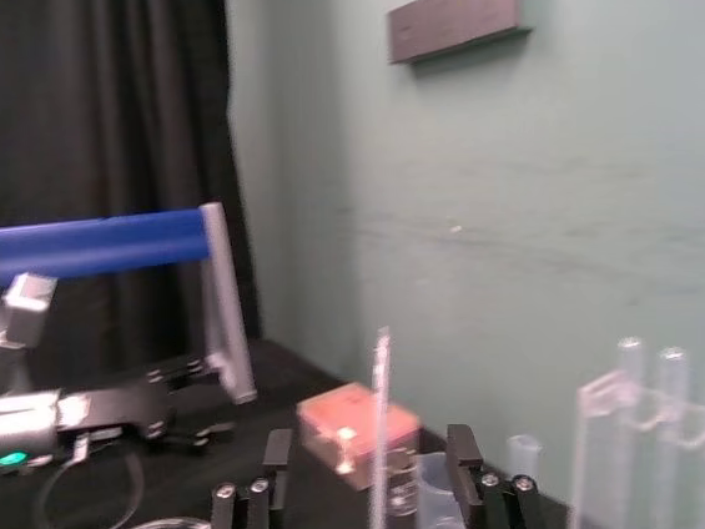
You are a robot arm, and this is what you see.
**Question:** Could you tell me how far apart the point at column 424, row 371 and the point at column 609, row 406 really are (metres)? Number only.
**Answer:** 0.725

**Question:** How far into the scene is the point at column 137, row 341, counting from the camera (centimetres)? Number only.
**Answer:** 114.0

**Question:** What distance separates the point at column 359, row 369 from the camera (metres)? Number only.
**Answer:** 1.221

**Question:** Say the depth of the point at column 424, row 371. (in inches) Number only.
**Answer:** 40.0

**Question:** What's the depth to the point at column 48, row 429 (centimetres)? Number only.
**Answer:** 40.9

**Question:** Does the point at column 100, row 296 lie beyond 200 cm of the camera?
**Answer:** No.

